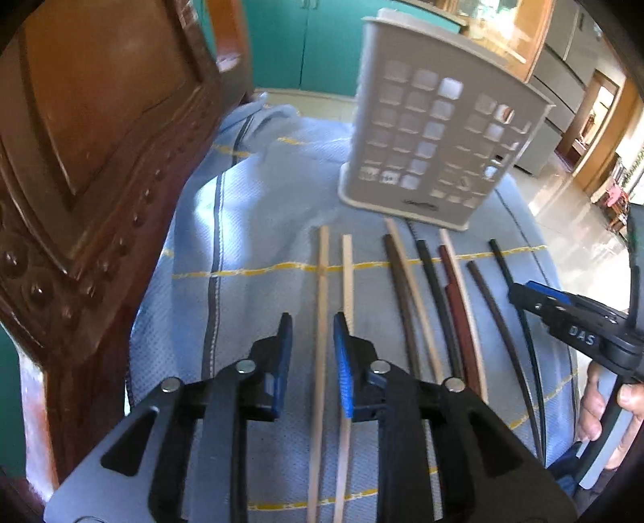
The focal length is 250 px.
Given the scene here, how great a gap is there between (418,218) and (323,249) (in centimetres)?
9.9

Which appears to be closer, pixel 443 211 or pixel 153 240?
pixel 153 240

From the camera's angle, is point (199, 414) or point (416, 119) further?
point (416, 119)

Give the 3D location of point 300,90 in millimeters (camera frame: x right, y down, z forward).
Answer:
(-62, -1036, 1266)

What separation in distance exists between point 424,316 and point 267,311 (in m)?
0.108

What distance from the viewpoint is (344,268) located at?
0.174m

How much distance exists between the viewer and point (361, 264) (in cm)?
17.8

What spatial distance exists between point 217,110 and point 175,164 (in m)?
0.072

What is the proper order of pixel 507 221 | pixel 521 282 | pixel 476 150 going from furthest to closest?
pixel 507 221, pixel 521 282, pixel 476 150

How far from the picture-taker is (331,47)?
0.999m

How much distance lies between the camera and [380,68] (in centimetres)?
10.9

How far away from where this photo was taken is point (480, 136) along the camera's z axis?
0.425 ft

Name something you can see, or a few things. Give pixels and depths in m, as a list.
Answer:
- white perforated utensil holder (438, 136): 0.141 m
- blue cloth (250, 225): 0.183 m

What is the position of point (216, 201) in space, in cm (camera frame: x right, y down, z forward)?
(-7.9, -4.8, 19.3)

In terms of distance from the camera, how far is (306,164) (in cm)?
22.8

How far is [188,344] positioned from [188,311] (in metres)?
0.022

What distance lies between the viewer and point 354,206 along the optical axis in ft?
0.688

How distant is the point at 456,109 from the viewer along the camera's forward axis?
11.8 centimetres
